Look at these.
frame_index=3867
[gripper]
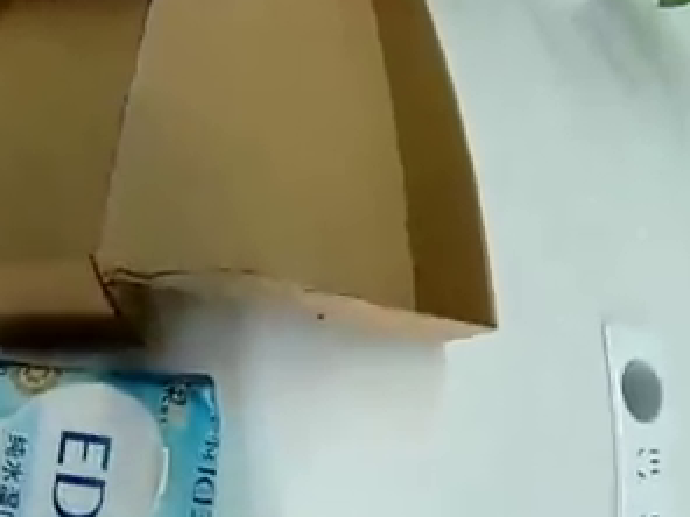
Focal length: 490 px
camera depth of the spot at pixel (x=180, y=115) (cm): 17.3
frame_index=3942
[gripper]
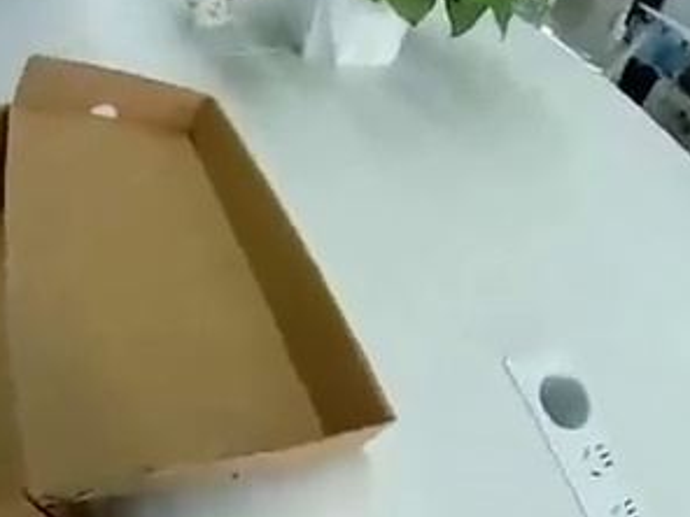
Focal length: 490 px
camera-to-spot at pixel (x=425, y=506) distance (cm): 23.4
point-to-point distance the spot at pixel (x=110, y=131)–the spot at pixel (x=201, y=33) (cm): 33.1
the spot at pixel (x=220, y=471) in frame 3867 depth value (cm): 19.5
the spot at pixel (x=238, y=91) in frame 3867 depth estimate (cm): 20.3
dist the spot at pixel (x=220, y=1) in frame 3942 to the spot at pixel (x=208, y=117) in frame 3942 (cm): 32.5
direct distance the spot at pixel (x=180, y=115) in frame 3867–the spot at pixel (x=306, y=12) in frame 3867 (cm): 14.0
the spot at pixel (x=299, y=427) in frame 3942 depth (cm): 24.1
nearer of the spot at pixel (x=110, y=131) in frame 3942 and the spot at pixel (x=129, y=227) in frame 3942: spot at pixel (x=129, y=227) in frame 3942
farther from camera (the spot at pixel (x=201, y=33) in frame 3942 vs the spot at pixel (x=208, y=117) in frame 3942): spot at pixel (x=201, y=33) in frame 3942
